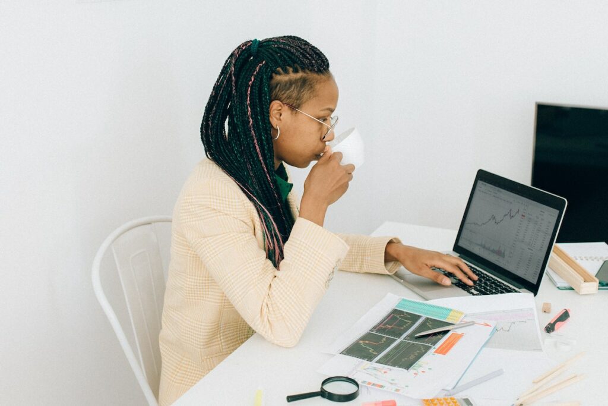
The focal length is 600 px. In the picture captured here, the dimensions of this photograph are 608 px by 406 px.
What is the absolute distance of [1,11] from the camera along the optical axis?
1.27 metres

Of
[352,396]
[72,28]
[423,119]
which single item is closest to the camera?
[352,396]

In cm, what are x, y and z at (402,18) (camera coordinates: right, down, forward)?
(42, -79, 257)

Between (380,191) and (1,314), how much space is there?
183cm

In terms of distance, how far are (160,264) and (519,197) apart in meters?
0.93

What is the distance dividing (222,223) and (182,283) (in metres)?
0.21

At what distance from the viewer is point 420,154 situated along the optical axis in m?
2.67

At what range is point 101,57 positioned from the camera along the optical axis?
4.99 feet

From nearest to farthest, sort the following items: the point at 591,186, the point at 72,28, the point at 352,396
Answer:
the point at 352,396
the point at 72,28
the point at 591,186

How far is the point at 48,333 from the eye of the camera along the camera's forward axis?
145cm

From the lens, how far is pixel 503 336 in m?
1.15

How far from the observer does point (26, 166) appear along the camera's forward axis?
1.35 m

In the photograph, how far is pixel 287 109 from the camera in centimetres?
129

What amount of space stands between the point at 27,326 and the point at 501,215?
3.82 feet

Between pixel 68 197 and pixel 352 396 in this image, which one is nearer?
pixel 352 396

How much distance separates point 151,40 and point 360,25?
44.7 inches

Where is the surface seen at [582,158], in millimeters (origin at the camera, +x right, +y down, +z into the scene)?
(953, -152, 2055)

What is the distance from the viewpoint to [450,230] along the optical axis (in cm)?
182

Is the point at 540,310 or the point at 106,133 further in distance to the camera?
the point at 106,133

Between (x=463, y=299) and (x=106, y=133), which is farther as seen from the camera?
(x=106, y=133)

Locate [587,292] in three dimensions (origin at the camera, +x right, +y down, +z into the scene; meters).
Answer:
(0.65, 0.20, 1.37)

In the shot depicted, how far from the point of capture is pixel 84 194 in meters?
1.51

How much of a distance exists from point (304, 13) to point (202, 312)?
4.57ft
